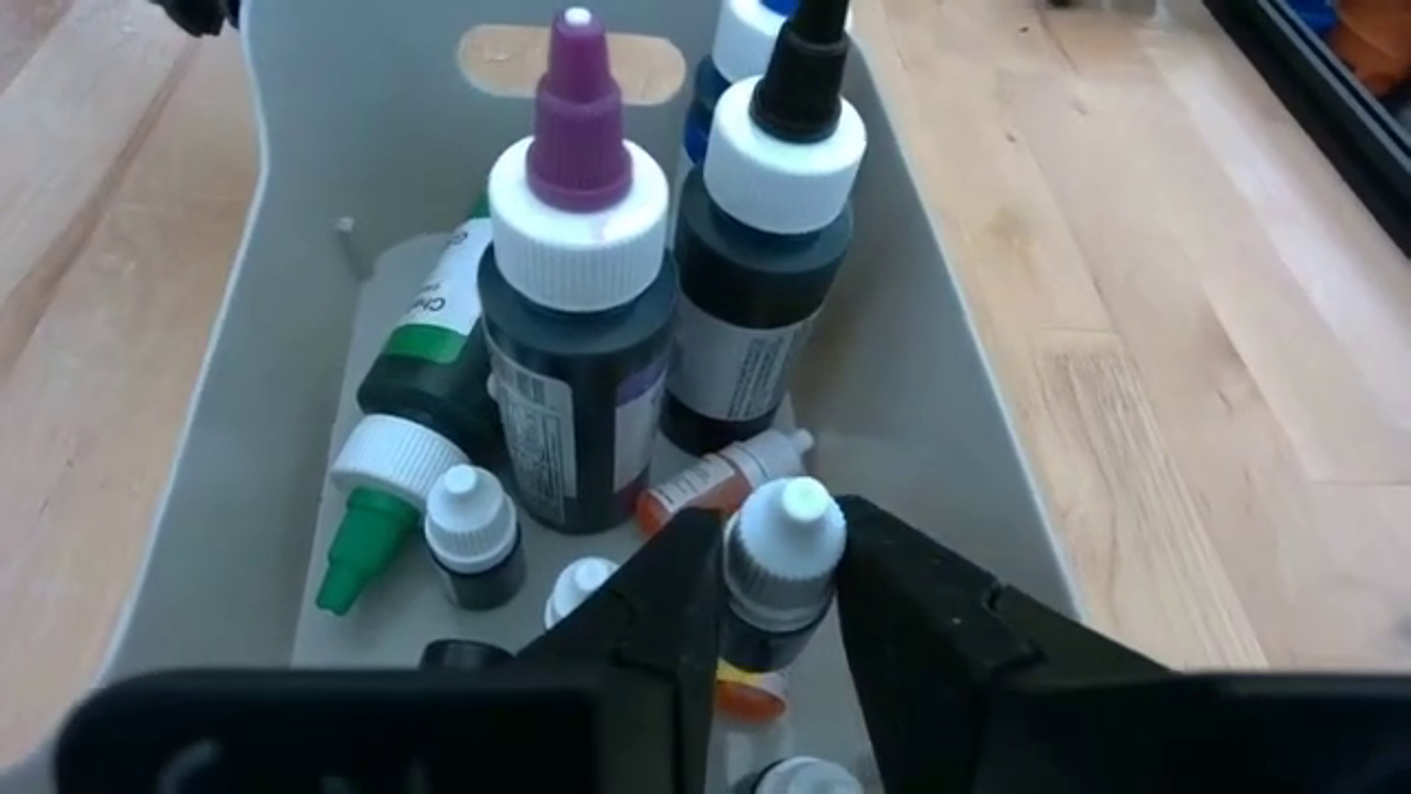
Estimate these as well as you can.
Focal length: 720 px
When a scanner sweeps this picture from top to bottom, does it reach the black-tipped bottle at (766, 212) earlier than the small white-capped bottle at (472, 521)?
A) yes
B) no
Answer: A)
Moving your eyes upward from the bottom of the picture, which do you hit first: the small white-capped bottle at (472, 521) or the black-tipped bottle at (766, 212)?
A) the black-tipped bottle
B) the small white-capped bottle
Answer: B)
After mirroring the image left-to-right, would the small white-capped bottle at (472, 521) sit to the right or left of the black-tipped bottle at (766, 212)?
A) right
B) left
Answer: A)
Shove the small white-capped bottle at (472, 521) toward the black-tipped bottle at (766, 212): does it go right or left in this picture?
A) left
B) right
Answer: B)
